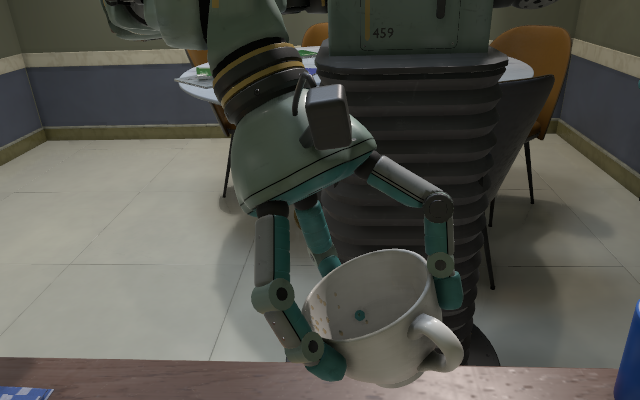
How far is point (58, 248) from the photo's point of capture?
231.2 cm

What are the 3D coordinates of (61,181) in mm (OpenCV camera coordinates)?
(-1667, -119, 3100)

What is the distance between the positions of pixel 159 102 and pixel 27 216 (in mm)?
1432

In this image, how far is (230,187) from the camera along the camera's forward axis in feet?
9.577

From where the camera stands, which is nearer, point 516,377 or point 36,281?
point 516,377

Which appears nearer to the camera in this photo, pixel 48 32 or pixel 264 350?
pixel 264 350

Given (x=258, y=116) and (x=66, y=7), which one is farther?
(x=66, y=7)

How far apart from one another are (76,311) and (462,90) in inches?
67.64

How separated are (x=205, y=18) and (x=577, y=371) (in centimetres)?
44.1

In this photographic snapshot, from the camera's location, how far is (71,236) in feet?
7.932

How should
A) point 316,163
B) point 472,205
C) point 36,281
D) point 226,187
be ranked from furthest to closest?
1. point 226,187
2. point 36,281
3. point 472,205
4. point 316,163

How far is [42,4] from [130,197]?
179.1 centimetres

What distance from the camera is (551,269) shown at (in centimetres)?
200.8

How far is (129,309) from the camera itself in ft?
6.103

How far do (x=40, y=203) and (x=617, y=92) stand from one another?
3425mm

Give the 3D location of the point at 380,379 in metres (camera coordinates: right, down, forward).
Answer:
(0.035, 0.105, 0.281)

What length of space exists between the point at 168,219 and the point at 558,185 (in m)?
2.202

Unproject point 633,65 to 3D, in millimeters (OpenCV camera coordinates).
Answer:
(1717, -737, 2633)

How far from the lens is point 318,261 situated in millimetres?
360

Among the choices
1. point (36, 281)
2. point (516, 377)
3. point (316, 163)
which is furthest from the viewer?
point (36, 281)

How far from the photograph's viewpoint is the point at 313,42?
2986 mm

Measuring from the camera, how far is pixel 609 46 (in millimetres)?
2902

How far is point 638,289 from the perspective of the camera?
6.118 feet
